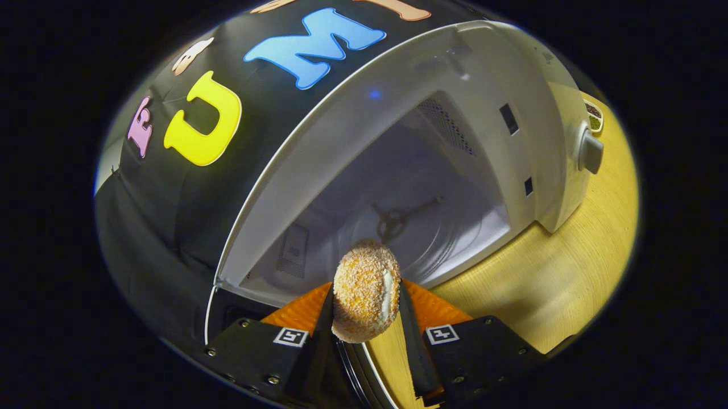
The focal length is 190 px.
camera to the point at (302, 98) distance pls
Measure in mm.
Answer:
~385 mm
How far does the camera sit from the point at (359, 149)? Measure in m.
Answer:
~0.087 m
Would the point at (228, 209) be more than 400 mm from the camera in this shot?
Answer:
Yes
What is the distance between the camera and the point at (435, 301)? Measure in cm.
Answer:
~9.9 cm
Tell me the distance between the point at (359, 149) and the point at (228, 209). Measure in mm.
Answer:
~646 mm
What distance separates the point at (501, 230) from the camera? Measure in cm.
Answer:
~15.9 cm
